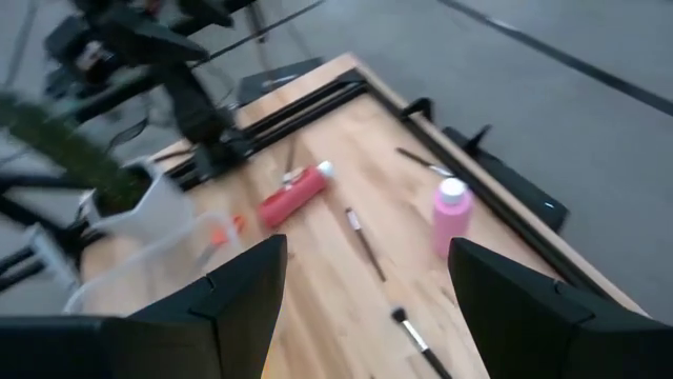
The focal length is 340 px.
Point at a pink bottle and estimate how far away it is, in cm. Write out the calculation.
Pixel: (454, 200)
Edges: (433, 217), (469, 219)
Apparent size = √((469 − 433)² + (219 − 217)²) = 36 px
True size ≈ 4.5 cm
Depth = focal length × true size ÷ apparent size = 340 × 4.5 ÷ 36 = 42.5 cm
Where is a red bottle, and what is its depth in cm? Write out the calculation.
Pixel: (307, 184)
Edges: (261, 220), (331, 164)
Apparent size = √((331 − 261)² + (220 − 164)²) = 90 px
True size ≈ 17.2 cm
Depth = focal length × true size ÷ apparent size = 340 × 17.2 ÷ 90 = 65.0 cm
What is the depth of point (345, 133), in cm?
75.2
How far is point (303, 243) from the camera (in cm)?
61.5
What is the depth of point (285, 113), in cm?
81.2
